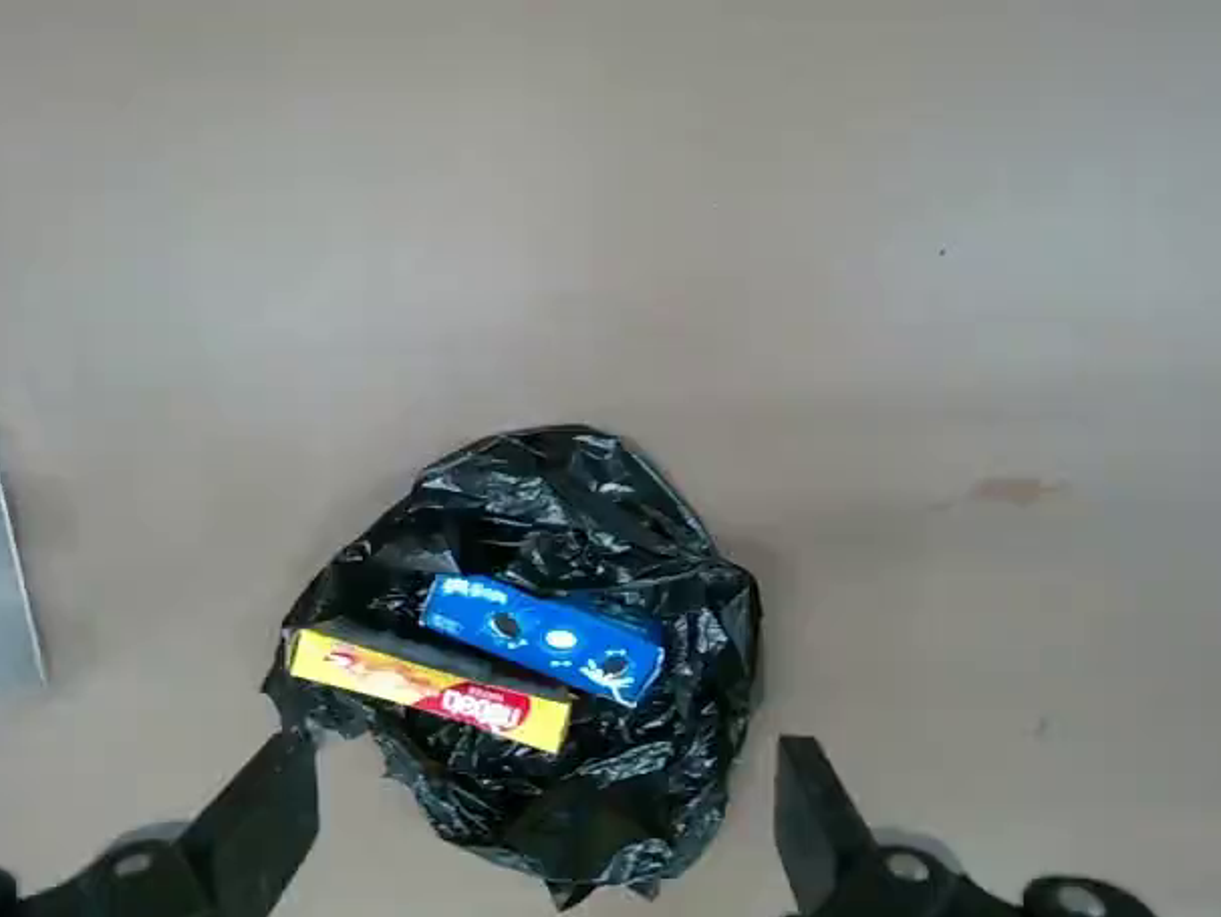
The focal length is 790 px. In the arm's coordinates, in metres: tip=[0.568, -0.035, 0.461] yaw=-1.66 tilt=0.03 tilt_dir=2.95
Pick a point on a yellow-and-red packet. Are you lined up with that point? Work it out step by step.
Yellow-and-red packet: pixel (522, 716)
Going straight down, the gripper lands at: (591, 477)
Error right in the picture ~ -0.050 m
Error up in the picture ~ -0.166 m
Picture right, in the arm's axes = (cos(yaw), sin(yaw)) = (cos(-1.66), sin(-1.66)) = (-0.089, -0.996)
Picture up, in the arm's axes = (-sin(yaw), cos(yaw)) = (0.996, -0.089)
Move = error right * picture right + error up * picture up = -0.050 * (-0.089, -0.996) + (-0.166) * (0.996, -0.089) = (-0.161, 0.065) m
New position = tip + move = (0.568, -0.035) + (-0.161, 0.065) = (0.407, 0.030) m
Distance to move = sqrt((-0.161)**2 + 0.065**2) = 0.174 m
Lined up (within 0.02 m)? 0.174 >= 0.02, so no
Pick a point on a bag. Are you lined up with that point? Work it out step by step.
Bag: pixel (559, 512)
Going straight down, the gripper lands at: (591, 477)
Error right in the picture ~ -0.021 m
Error up in the picture ~ -0.019 m
Picture right, in the arm's axes = (cos(yaw), sin(yaw)) = (cos(-1.66), sin(-1.66)) = (-0.089, -0.996)
Picture up, in the arm's axes = (-sin(yaw), cos(yaw)) = (0.996, -0.089)
Move = error right * picture right + error up * picture up = -0.021 * (-0.089, -0.996) + (-0.019) * (0.996, -0.089) = (-0.017, 0.023) m
New position = tip + move = (0.568, -0.035) + (-0.017, 0.023) = (0.551, -0.012) m
Distance to move = sqrt((-0.017)**2 + 0.023**2) = 0.029 m
Lined up (within 0.02 m)? 0.029 >= 0.02, so no
